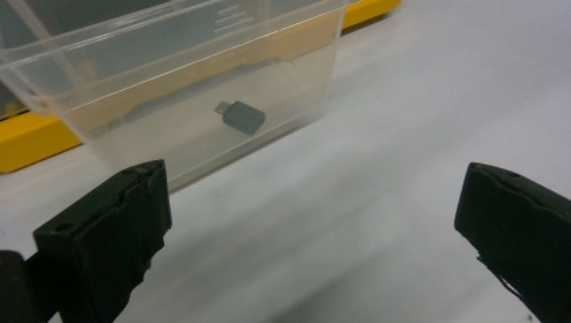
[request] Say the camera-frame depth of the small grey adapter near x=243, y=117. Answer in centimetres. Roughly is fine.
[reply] It's about 15 cm away.
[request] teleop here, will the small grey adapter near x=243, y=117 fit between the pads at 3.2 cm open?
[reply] Yes.
